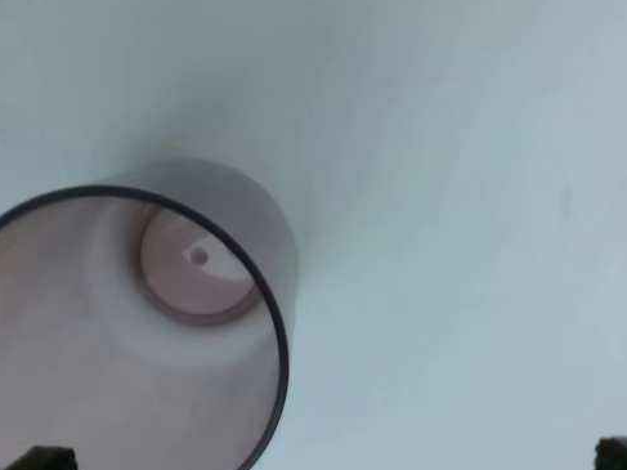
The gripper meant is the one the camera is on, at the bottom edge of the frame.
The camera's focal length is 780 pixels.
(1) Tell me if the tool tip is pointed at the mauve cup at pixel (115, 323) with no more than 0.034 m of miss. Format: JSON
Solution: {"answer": false}
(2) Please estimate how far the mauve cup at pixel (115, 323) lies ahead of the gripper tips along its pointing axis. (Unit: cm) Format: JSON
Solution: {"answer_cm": 9.8}
